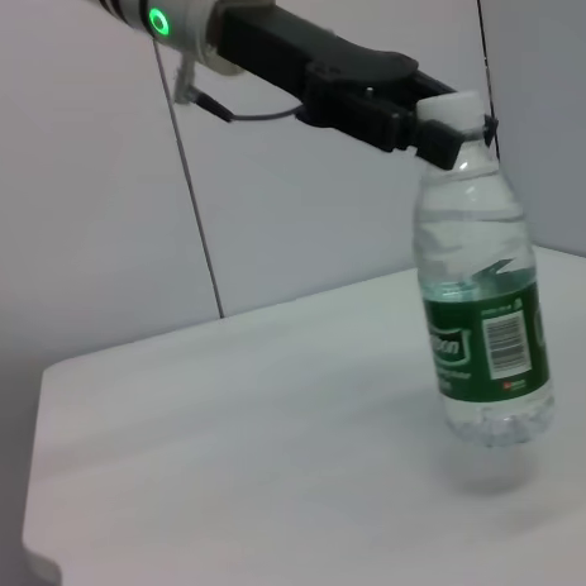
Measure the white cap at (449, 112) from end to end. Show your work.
True span ≈ 3.3 cm
Opposite edges: (417, 112), (484, 112)
Apparent span = 484 − 417 = 67 px
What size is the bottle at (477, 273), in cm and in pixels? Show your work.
True span ≈ 18.3 cm
Opposite edges: (447, 95), (506, 444)
Apparent span = √((506 − 447)² + (444 − 95)²) = 354 px
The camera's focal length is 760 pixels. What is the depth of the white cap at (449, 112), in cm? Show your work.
Depth = focal length × true span ÷ apparent span = 760 × 3.3 ÷ 67 = 37.4 cm
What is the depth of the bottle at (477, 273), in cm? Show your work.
Depth = focal length × true span ÷ apparent span = 760 × 18.3 ÷ 354 = 39.3 cm
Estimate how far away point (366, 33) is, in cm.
90.5
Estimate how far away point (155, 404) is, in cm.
67.0
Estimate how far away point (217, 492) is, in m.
0.499
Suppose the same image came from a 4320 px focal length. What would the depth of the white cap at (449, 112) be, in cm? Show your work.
Depth = focal length × true span ÷ apparent span = 4320 × 3.3 ÷ 67 = 212.8 cm
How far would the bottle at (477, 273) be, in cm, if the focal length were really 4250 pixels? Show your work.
Depth = focal length × true span ÷ apparent span = 4250 × 18.3 ÷ 354 = 219.7 cm
